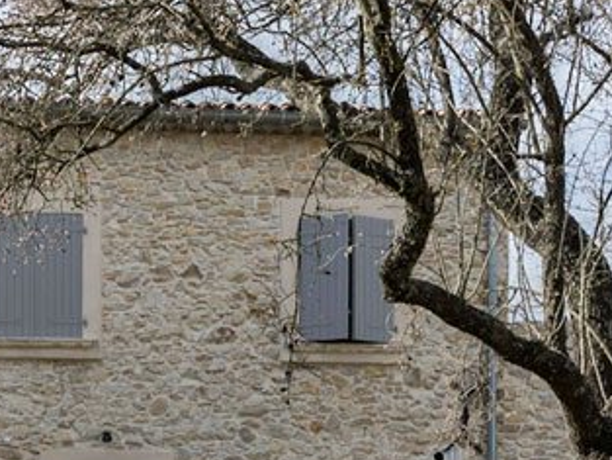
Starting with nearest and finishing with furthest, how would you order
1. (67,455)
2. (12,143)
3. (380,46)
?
(380,46) → (12,143) → (67,455)

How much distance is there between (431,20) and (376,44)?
33cm

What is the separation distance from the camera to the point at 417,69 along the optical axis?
752 centimetres

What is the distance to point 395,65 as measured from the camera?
7.08 metres

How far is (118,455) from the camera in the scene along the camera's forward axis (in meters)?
11.8

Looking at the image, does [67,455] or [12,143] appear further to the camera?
[67,455]

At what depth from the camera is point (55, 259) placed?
38.7 feet

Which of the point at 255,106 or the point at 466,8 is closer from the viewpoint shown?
the point at 466,8

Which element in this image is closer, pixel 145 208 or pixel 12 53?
pixel 12 53

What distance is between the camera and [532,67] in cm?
727

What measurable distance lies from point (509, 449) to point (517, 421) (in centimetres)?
26

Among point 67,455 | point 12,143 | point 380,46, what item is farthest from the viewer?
point 67,455

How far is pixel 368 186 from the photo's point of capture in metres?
12.2

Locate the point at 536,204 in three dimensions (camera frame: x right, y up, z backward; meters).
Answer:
(1.40, 0.15, -8.21)

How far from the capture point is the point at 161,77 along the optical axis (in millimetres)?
8171

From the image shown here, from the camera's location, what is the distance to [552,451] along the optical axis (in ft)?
40.4

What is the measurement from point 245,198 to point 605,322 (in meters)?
4.55

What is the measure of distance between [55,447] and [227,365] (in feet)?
5.66

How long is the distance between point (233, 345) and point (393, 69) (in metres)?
5.45

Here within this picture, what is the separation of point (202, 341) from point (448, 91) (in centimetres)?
504

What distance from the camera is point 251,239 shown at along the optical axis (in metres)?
12.1

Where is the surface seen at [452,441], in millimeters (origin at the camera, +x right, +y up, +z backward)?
(1333, -1929, -12103)

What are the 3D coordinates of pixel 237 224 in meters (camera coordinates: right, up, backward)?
(-0.63, 0.05, -12.14)
